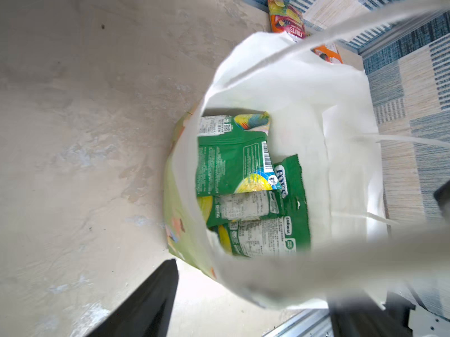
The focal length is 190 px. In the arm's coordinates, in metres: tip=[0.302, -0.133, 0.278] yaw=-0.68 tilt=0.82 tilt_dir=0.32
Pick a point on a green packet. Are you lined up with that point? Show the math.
Green packet: at (234, 169)
Spot straight below the gripper: (168, 225)
Offset right in the picture ≈ 0.049 m
Offset up in the picture ≈ 0.070 m
Picture right, in the arm's axes = (cos(yaw), sin(yaw)) = (cos(-0.68), sin(-0.68)) = (0.778, -0.629)
Picture up, in the arm's axes = (-sin(yaw), cos(yaw)) = (0.629, 0.778)
Move = offset right × picture right + offset up × picture up = 0.049 × (0.778, -0.629) + 0.070 × (0.629, 0.778) = (0.082, 0.024) m
New position = tip + move = (0.302, -0.133) + (0.082, 0.024) = (0.384, -0.109) m
Length of the move = √(0.082² + 0.024²) = 0.085 m
Lined up (within 0.02 m)? 0.085 ≥ 0.02, so no
